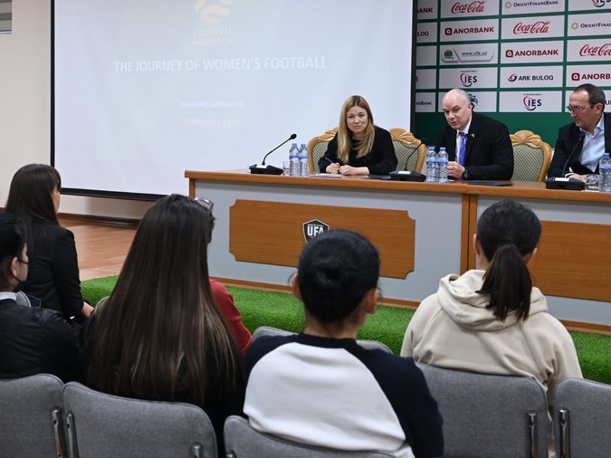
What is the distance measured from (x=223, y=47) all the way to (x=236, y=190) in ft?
11.5

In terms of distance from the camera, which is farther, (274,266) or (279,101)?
(279,101)

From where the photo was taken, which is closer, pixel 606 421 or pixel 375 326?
pixel 606 421

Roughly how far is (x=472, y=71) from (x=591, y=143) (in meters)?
2.19

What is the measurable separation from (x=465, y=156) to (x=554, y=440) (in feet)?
9.91

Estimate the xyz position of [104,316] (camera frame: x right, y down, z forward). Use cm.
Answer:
(-49, 21, 211)

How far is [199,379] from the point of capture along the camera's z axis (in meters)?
2.00

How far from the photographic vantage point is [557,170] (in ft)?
16.2

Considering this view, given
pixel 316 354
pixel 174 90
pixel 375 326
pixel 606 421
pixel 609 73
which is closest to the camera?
pixel 316 354

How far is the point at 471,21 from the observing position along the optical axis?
688 cm

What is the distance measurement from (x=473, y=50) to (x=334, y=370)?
5.61 m

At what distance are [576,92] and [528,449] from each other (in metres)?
3.06

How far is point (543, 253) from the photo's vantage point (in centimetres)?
390

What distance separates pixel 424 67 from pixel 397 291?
132 inches

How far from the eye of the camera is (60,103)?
8.87 m

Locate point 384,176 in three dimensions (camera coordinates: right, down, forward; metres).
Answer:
(0.40, -0.27, 4.54)

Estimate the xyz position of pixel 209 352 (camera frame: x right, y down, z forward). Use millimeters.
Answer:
(-224, 287, 2032)

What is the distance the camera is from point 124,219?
905cm

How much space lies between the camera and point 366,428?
172 cm

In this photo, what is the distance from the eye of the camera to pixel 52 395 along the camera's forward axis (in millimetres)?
2118

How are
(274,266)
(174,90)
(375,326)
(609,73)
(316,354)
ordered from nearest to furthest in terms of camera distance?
(316,354), (375,326), (274,266), (609,73), (174,90)

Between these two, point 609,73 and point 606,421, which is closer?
point 606,421

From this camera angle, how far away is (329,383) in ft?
5.63
